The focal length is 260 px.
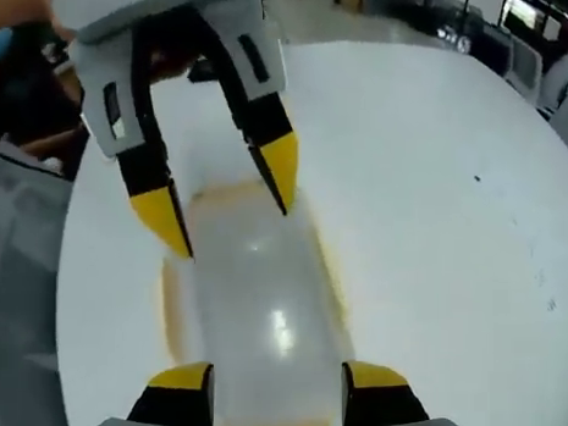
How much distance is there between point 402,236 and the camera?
0.250 metres

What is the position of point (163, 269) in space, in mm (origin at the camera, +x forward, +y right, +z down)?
(240, -124, 55)

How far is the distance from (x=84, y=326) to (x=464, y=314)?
16.00 inches

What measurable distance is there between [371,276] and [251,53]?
207mm

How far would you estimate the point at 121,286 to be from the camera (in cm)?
23.0

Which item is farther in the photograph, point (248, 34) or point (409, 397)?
point (248, 34)

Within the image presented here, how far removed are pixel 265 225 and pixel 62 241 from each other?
0.296 meters

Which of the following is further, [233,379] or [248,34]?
[233,379]

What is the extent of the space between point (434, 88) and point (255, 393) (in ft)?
1.987

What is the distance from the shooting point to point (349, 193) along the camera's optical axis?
0.283 meters

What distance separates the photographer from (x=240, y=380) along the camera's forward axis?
18.1 centimetres

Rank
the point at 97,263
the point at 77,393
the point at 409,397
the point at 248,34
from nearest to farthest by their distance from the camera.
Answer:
1. the point at 409,397
2. the point at 248,34
3. the point at 77,393
4. the point at 97,263

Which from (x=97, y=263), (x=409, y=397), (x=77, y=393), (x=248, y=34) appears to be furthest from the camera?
(x=97, y=263)

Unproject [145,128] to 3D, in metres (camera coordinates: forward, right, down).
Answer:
(0.106, -0.065, -0.042)

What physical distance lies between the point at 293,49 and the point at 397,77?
24.9 centimetres

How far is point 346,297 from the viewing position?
21.8cm

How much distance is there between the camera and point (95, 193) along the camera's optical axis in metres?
0.309

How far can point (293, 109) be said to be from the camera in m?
0.377

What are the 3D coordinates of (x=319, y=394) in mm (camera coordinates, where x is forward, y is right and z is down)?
(172, 30, 147)

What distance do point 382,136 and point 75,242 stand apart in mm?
451

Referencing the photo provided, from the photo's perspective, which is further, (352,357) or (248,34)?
(352,357)

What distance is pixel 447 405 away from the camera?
0.494 feet

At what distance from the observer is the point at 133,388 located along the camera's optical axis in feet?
0.561
